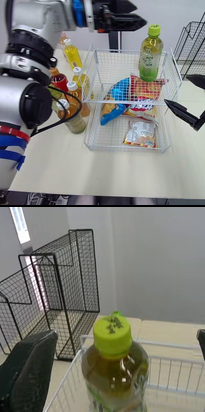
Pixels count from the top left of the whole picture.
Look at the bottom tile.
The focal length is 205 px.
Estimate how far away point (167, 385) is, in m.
0.465
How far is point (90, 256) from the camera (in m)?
0.723
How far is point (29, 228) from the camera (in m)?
0.875
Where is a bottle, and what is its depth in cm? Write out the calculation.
Location: (115, 384)
Edge pixels: (83, 377), (148, 377)
Apparent size = 148 - 83 = 65 px
Real size ≈ 5.8 cm
Distance = focal length × real size / apparent size = 205 × 5.8 / 65 = 18.3 cm
